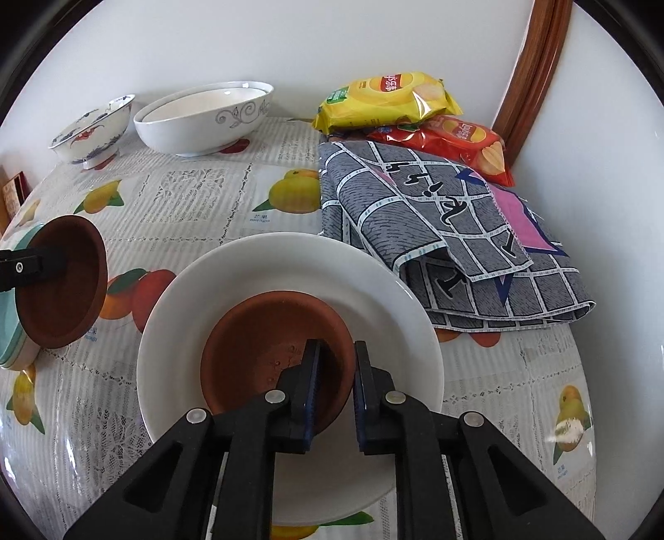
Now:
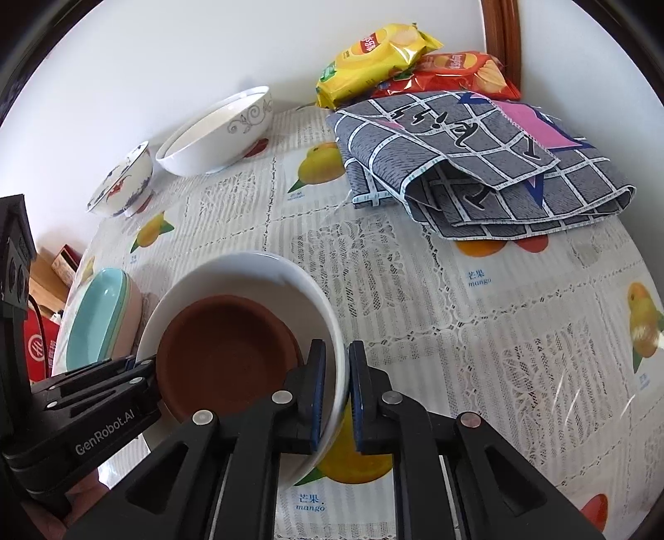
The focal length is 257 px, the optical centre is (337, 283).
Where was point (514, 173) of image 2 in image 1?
[490, 267]
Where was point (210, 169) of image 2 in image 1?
[182, 152]
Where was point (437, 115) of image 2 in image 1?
[431, 183]
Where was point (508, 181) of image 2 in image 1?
[484, 274]
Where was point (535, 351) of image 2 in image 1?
hidden
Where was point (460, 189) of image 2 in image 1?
[434, 270]
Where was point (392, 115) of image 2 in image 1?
[388, 167]
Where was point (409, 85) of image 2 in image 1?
[409, 138]
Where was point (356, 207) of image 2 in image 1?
hidden
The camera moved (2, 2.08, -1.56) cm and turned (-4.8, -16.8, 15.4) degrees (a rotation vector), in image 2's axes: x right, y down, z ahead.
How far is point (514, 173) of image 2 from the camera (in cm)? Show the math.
In image 1: (490, 267)
Lens distortion: too large to triangulate
Depth ≈ 14.5 cm
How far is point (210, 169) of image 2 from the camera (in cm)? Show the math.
In image 1: (182, 152)
Lens distortion: too large to triangulate
Depth ≈ 28.7 cm
